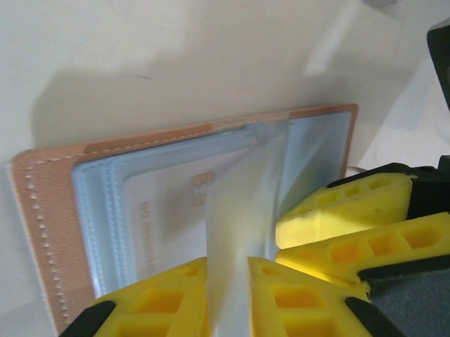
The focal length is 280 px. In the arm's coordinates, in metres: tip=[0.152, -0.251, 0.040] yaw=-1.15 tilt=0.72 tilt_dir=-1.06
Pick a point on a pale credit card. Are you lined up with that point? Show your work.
Pale credit card: at (169, 210)
Spot straight below the gripper: (200, 246)
Error right in the picture: about -0.011 m
Error up in the picture: about 0.020 m
Picture right, in the arm's axes = (cos(yaw), sin(yaw)) = (cos(-1.15), sin(-1.15)) = (0.408, -0.913)
Picture up, in the arm's axes = (-sin(yaw), cos(yaw)) = (0.913, 0.408)
Move = error right * picture right + error up * picture up = -0.011 * (0.408, -0.913) + 0.020 * (0.913, 0.408) = (0.014, 0.018) m
Target = tip + move = (0.152, -0.251) + (0.014, 0.018) = (0.166, -0.233) m
Length of the move = sqrt(0.014^2 + 0.018^2) = 0.023 m
Lined up (within 0.02 m)? 0.023 >= 0.02, so no
